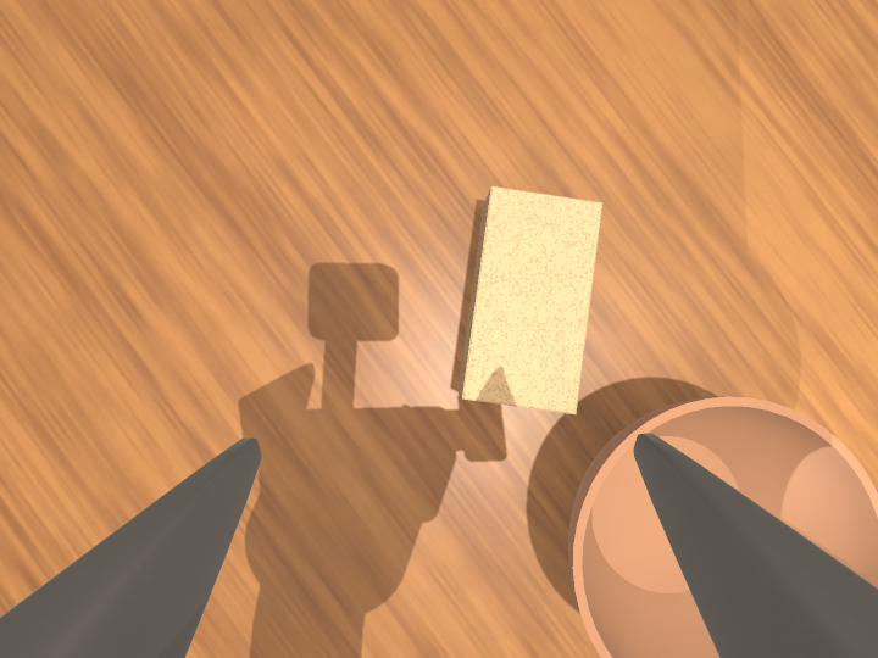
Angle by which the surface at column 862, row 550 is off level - 76°
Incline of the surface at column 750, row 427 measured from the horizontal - 62°
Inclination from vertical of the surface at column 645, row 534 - 90°
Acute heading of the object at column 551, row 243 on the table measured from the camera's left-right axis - 82°
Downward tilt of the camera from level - 87°
